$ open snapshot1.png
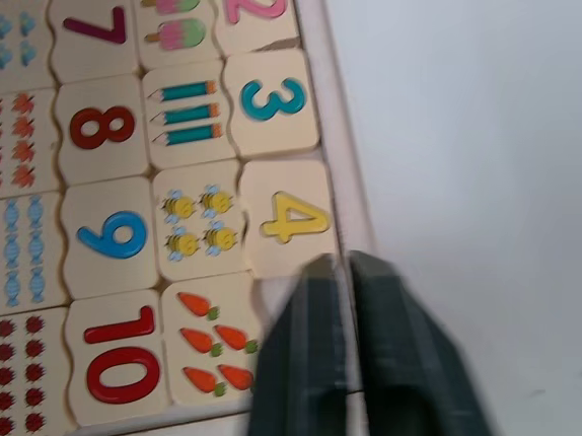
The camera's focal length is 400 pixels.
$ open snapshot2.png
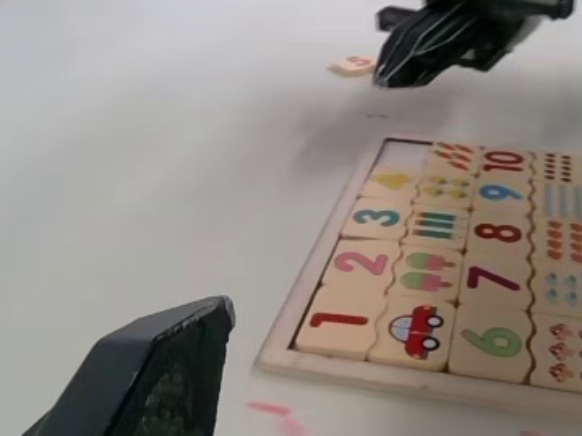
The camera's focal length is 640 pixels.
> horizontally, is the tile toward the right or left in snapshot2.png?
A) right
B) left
A) right
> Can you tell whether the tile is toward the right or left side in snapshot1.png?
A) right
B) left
B) left
